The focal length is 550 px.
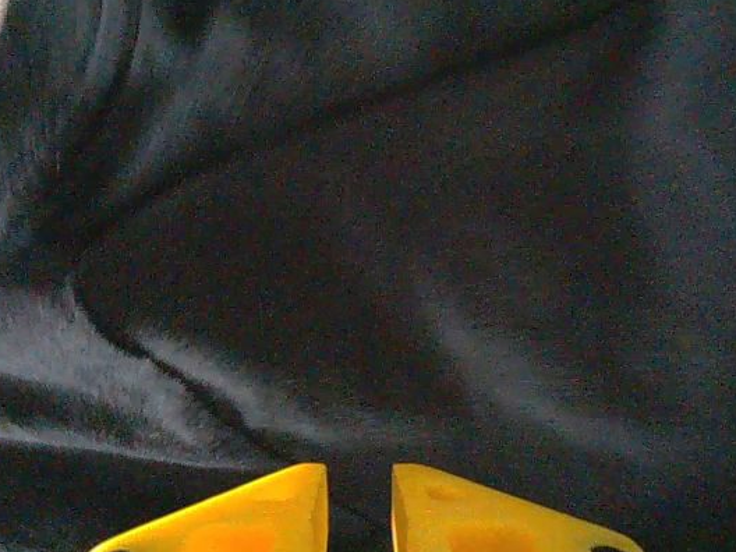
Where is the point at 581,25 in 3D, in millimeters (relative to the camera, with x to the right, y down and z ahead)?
(48, -57, 125)

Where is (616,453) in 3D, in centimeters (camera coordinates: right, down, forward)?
(6.4, 4.5, 14.0)

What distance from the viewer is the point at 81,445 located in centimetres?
14.1

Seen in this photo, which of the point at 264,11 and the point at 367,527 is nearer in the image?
the point at 264,11

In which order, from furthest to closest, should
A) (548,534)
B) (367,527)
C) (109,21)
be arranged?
(367,527) > (109,21) > (548,534)

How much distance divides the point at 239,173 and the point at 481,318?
0.225 ft

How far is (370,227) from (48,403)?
96 millimetres

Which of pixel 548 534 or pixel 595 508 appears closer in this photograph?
pixel 548 534

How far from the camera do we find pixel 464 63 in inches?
5.02

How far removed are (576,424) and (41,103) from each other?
15.2 cm

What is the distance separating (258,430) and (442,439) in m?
0.05

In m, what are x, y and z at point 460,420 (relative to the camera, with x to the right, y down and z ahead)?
(0.024, 0.037, 0.140)

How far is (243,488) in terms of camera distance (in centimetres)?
7.8

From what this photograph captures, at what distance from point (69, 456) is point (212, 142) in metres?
0.10

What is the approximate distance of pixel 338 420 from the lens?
14.2cm

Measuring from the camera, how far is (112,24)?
124 mm

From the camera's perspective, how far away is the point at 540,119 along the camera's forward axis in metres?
0.13

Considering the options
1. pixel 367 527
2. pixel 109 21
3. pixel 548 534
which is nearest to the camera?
pixel 548 534

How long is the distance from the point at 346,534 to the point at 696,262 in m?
0.11

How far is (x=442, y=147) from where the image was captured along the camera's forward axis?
130 mm

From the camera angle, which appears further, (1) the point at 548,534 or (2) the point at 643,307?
(2) the point at 643,307

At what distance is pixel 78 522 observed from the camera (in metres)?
0.14

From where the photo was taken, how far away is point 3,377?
0.14 m
